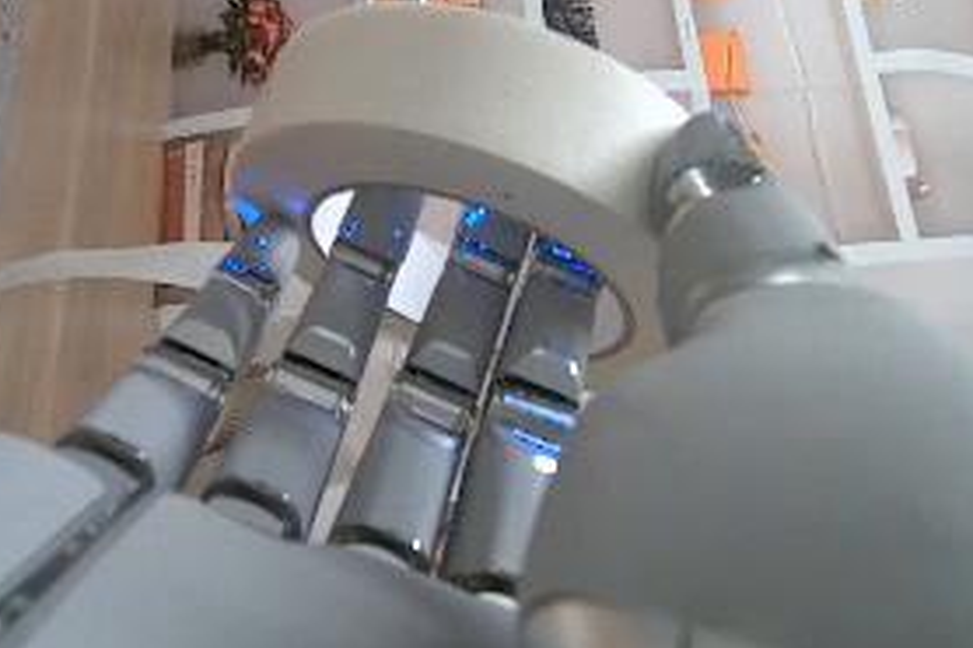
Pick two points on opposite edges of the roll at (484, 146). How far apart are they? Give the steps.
Physical size ≈ 6.8 cm
Endpoints: (277, 70), (651, 209)
Size in pixels = √((651 - 277)² + (209 - 70)²) = 399 px
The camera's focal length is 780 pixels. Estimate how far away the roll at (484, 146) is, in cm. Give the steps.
Depth = focal length · physical size / size in pixels = 780 · 6.8 / 399 = 13.3 cm
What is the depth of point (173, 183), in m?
0.677
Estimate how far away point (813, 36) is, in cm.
72.1
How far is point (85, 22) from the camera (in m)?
0.510
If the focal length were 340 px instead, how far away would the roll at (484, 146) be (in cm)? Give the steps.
Depth = focal length · physical size / size in pixels = 340 · 6.8 / 399 = 5.8 cm
